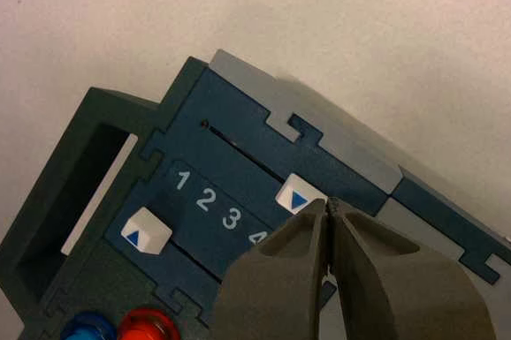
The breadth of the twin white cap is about 0.021 m.
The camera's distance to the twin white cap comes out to 0.165 m.
